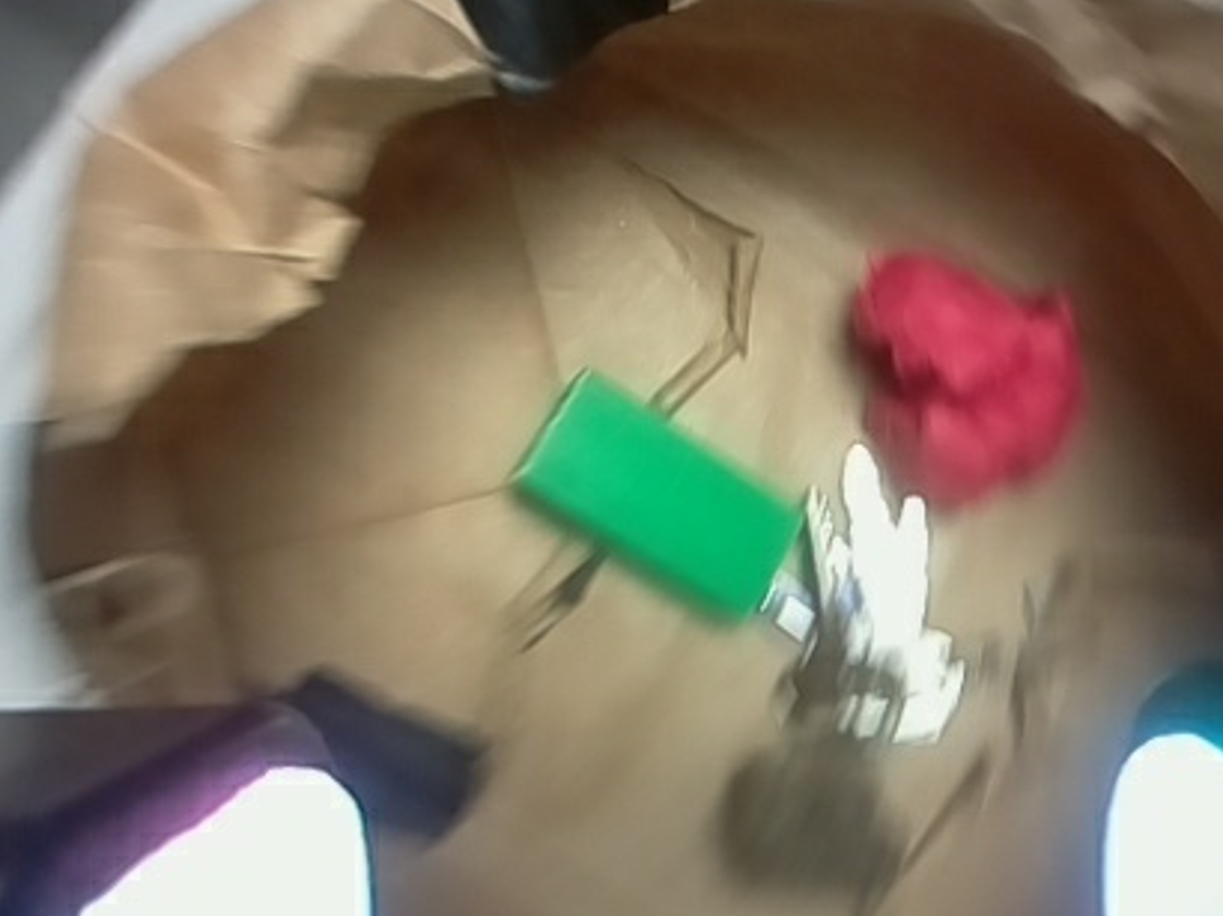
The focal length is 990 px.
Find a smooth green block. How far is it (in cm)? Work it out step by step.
Location: (627, 478)
Endpoints: (547, 426), (775, 574)
Apparent size = √((775 - 547)² + (574 - 426)²) = 272 px
Physical size ≈ 6.1 cm
Distance = focal length × physical size / apparent size = 990 × 6.1 / 272 = 22.2 cm
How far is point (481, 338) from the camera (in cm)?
23.3
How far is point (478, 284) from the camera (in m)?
0.23
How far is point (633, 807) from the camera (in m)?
0.22
